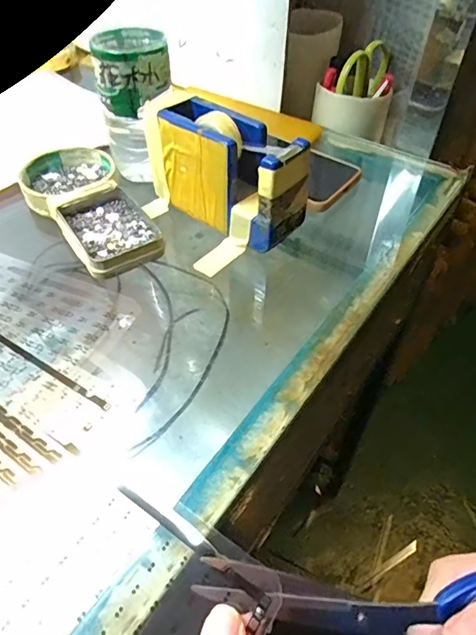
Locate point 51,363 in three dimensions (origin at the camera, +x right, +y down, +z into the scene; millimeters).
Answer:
(-115, 28, 286)

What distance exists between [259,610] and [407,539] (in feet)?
2.779

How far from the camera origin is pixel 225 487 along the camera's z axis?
0.241 m

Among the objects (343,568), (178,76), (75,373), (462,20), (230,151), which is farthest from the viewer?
(343,568)

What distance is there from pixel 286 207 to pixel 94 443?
201mm

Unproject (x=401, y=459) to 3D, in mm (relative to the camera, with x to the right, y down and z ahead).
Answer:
(342, 297, 970)

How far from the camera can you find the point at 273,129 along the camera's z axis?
1.680ft

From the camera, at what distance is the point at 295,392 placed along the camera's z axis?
0.281 m

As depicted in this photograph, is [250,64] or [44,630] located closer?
[44,630]

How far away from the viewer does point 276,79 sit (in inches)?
18.94

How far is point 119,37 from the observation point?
0.389 meters

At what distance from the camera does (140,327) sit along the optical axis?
0.525 m

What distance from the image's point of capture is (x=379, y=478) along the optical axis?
3.130 feet

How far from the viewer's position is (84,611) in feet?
0.650

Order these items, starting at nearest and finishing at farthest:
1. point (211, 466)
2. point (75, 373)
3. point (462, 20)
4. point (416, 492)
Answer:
1. point (211, 466)
2. point (75, 373)
3. point (462, 20)
4. point (416, 492)

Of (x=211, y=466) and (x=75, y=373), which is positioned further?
(x=75, y=373)

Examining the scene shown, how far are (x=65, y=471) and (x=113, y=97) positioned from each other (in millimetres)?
285

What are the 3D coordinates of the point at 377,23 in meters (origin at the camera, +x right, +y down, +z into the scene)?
(0.146, -0.308, 0.484)

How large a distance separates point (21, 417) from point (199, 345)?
10.08 inches

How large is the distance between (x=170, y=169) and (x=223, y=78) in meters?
0.214

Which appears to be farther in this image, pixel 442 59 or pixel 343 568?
pixel 343 568

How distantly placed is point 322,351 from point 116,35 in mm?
315

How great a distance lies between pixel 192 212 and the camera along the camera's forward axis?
0.381 meters
